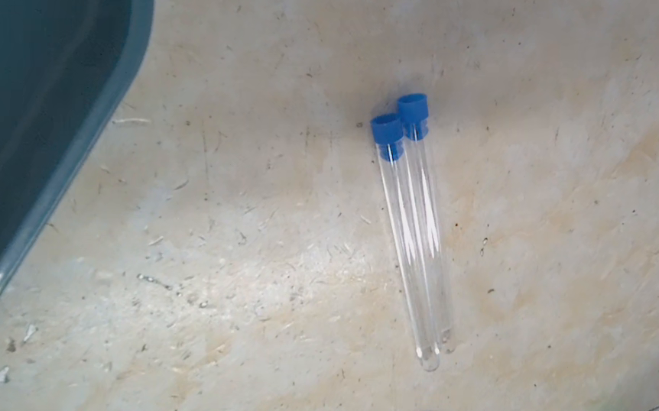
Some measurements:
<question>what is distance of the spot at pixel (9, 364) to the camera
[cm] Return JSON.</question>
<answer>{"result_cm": 24.4}</answer>
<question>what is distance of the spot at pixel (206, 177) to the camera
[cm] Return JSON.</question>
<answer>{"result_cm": 24.5}</answer>
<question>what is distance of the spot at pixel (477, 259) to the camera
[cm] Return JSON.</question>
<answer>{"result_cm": 31.9}</answer>
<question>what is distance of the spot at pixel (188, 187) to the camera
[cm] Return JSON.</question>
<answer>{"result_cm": 24.4}</answer>
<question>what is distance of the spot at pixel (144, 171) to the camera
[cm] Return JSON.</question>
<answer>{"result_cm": 23.6}</answer>
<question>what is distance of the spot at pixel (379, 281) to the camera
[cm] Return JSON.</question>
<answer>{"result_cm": 29.9}</answer>
